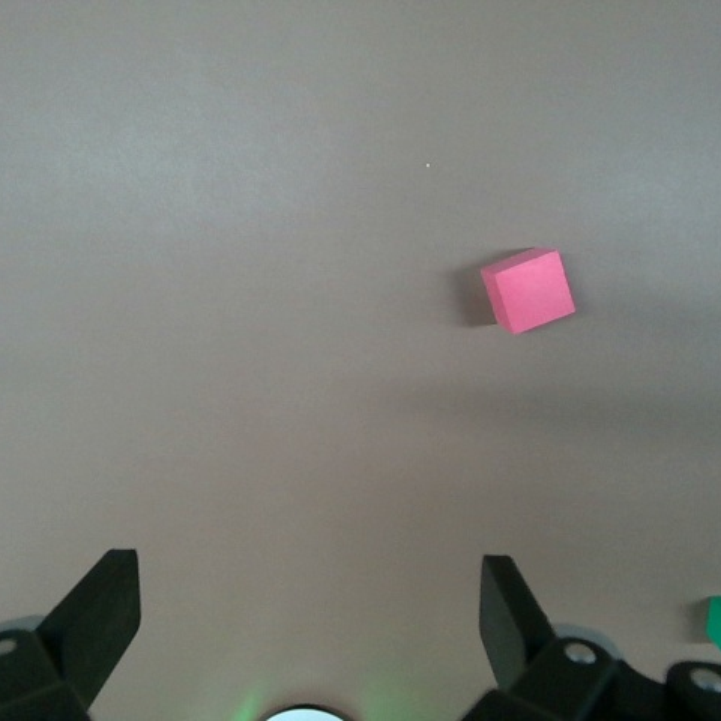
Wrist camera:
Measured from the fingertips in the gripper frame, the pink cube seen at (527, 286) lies 171 mm to the right, 103 mm up and 367 mm forward.
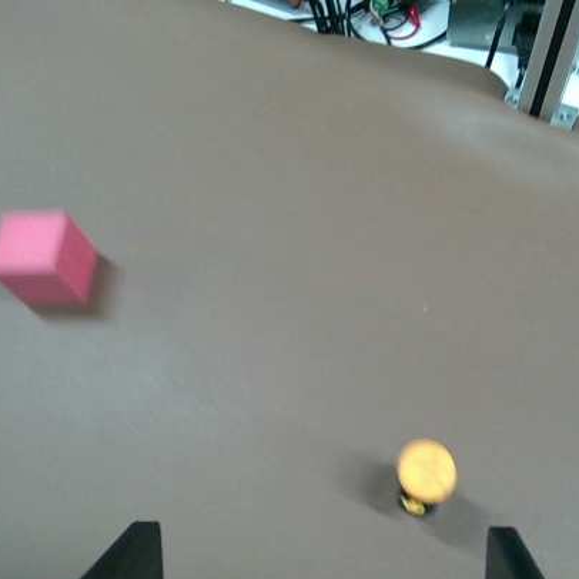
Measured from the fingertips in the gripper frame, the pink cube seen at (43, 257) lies 260 mm to the left, 113 mm up and 314 mm forward.
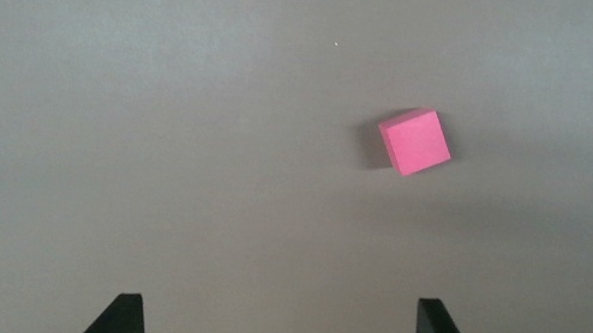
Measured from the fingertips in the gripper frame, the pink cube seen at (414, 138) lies 129 mm to the right, 42 mm up and 370 mm forward.
